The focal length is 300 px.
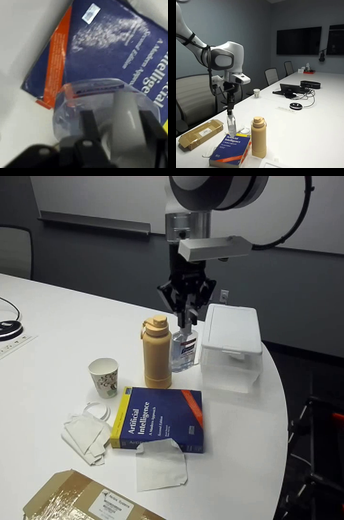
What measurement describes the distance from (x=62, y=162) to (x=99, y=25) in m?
0.340

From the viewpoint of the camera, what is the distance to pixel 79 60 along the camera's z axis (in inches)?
17.32

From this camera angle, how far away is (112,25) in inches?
17.21

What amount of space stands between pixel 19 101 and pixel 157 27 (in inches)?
9.50

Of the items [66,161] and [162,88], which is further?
[162,88]

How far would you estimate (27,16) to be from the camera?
465mm

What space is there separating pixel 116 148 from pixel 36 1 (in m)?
0.357

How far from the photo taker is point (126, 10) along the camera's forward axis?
1.431ft

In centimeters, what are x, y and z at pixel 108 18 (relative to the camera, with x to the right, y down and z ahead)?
(3.4, -9.3, 43.6)

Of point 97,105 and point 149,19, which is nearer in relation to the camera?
point 97,105

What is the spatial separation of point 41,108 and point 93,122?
0.348 meters

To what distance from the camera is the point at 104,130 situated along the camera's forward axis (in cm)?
16.9

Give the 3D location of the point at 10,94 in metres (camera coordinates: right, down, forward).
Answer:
(-0.120, 0.017, 0.480)

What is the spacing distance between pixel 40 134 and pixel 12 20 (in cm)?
19.1

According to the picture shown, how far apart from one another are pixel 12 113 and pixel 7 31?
0.133 metres

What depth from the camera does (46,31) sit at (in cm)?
47.2

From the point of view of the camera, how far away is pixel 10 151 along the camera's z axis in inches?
19.46

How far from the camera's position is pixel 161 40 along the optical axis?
44.7cm

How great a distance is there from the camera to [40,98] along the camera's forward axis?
0.440 m

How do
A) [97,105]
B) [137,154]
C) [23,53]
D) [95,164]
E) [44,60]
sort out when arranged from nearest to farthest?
[95,164] → [137,154] → [97,105] → [44,60] → [23,53]

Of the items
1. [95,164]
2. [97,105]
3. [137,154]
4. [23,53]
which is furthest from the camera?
[23,53]

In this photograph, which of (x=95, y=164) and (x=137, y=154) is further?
(x=137, y=154)

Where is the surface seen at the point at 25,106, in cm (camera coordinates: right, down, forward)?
(-9.8, 3.6, 48.6)
